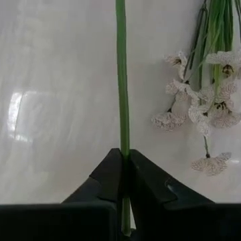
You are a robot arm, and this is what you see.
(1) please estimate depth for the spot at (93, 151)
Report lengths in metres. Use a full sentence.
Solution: Measured from the camera, the spot at (93, 151) is 0.212 metres away.
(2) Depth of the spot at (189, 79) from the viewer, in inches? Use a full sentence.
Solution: From the viewpoint of this photo, the spot at (189, 79) is 9.0 inches away.
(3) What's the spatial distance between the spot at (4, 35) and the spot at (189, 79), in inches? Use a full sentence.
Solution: As the crow flies, the spot at (4, 35) to the spot at (189, 79) is 7.3 inches.
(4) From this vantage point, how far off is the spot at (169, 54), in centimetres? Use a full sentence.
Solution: Seen from the camera, the spot at (169, 54) lies at a depth of 23.1 centimetres.
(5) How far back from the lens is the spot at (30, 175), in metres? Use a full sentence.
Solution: The distance from the camera to the spot at (30, 175) is 0.199 metres.
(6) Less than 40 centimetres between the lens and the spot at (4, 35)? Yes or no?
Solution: Yes.
